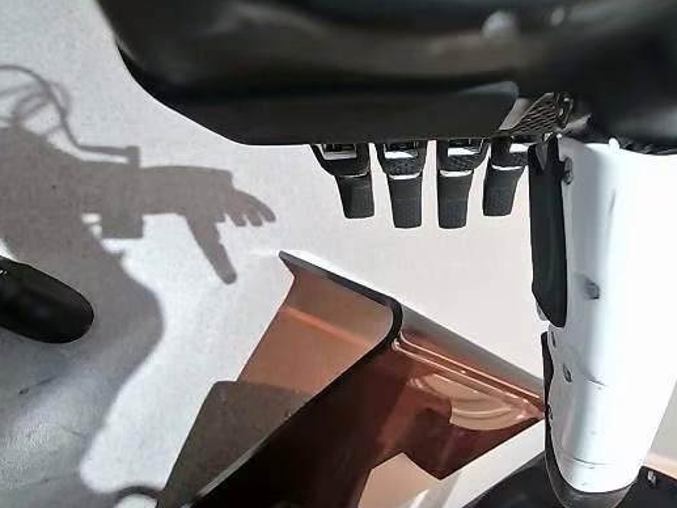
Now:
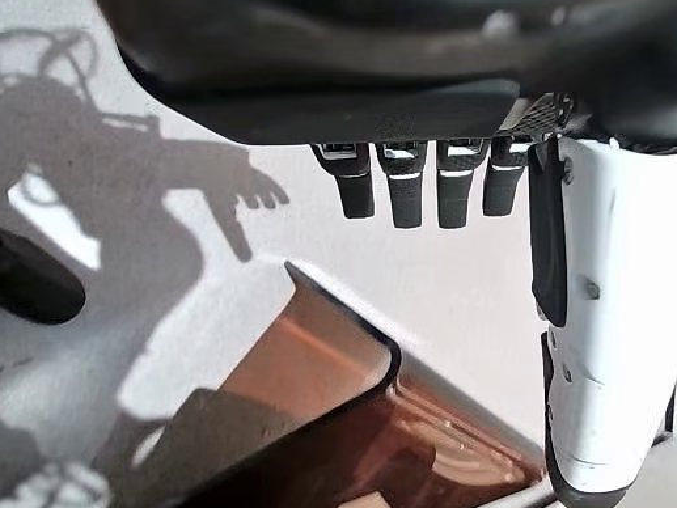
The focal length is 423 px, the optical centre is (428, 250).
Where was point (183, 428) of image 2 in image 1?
[210, 421]
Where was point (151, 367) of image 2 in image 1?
[168, 368]
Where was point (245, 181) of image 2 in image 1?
[225, 179]
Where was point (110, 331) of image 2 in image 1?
[123, 341]
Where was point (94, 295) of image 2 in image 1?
[101, 309]
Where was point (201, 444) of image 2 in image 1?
[228, 434]
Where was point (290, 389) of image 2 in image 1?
[304, 372]
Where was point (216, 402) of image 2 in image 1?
[237, 393]
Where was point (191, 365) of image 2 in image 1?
[207, 362]
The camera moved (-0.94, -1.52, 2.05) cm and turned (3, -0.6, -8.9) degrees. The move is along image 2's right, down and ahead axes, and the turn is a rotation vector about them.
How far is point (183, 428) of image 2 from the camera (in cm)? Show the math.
Match in image 1: (210, 421)
Lens distortion: small
With the camera's turn undone = (210, 421) rotated by (-3, 0.6, 8.9) degrees = (185, 410)
Shift in y = 410 − 428 = -18 px
Pixels from centre = 410 − 250 = 160 px
Depth = (focal length × move down − pixels from centre × move ahead) / shift = (423 × (-1.52) − 160 × 2.05) / (-18) = (-642.96 − 328) / (-18) = -970.96 / (-18) = 53.9 cm
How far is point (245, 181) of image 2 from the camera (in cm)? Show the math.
Match in image 1: (225, 179)
Lens distortion: small
With the camera's turn undone = (225, 179) rotated by (-3, 0.6, 8.9) degrees = (244, 172)
Shift in y = 172 − 181 = -9 px, too small to triangulate
Estimated depth ≈ 58.4 cm
